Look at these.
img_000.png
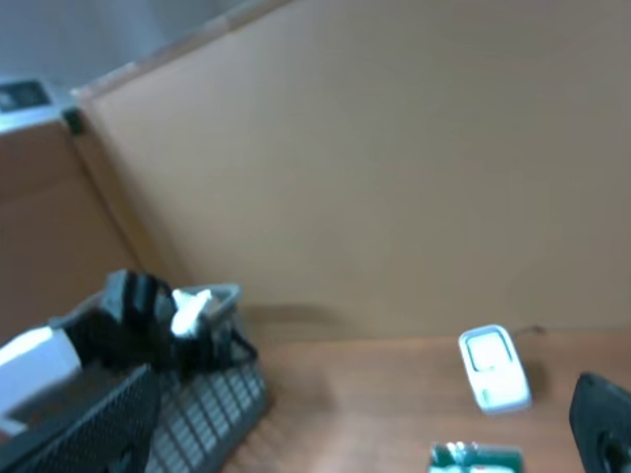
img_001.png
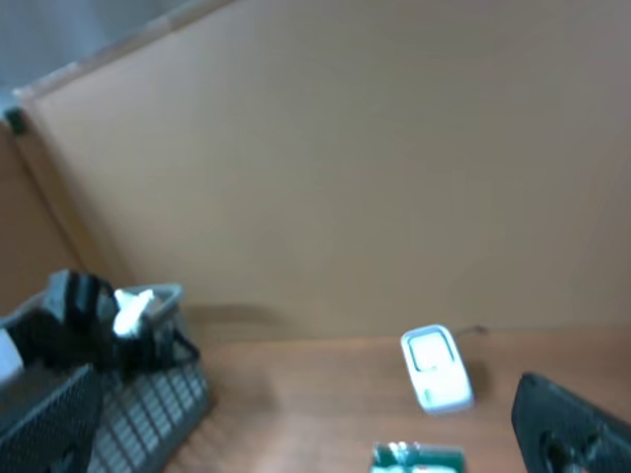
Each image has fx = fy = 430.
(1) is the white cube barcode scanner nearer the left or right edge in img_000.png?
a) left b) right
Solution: b) right
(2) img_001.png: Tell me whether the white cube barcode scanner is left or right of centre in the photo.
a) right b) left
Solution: a) right
